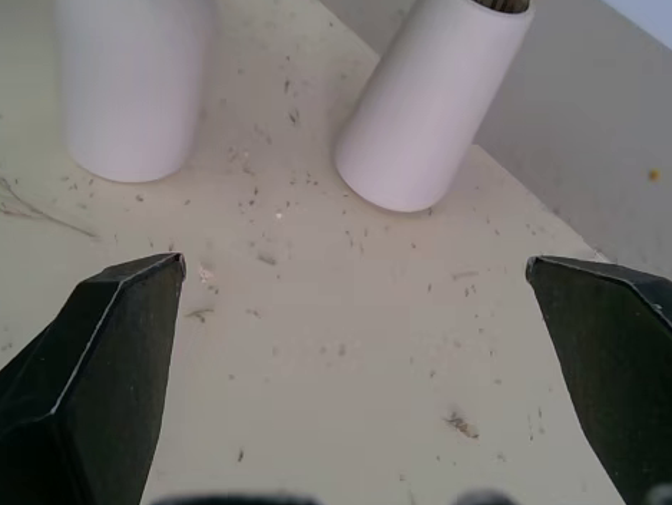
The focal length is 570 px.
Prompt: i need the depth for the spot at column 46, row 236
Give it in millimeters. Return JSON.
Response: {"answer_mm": 284}

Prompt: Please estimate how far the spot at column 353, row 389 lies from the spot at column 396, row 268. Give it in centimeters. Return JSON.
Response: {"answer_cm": 8.6}

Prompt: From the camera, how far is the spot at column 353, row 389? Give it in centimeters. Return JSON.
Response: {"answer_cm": 29.5}

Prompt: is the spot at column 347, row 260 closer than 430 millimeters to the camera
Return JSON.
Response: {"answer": true}

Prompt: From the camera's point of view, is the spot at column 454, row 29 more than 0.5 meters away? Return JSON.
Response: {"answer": false}

